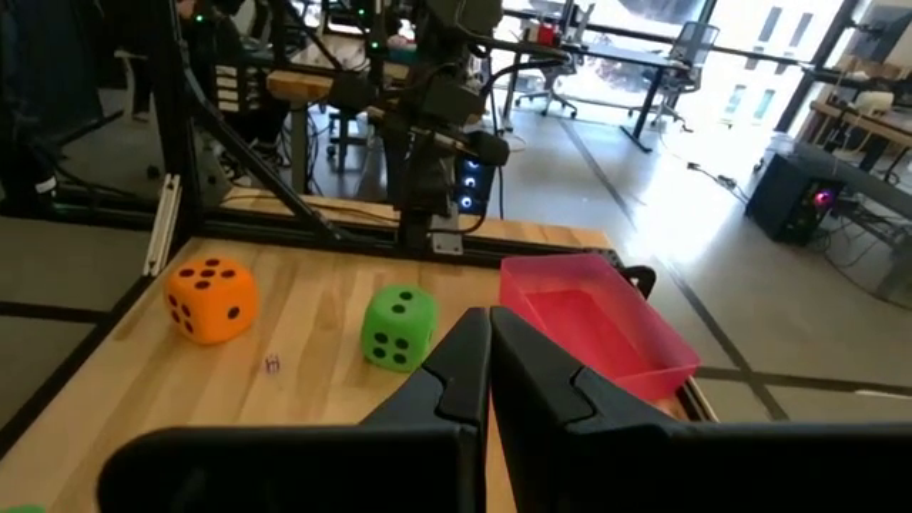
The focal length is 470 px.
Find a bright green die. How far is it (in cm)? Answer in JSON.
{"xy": [401, 315], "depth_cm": 55.1}
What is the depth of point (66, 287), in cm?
175.4
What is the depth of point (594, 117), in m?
5.058
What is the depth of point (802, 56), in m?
4.375
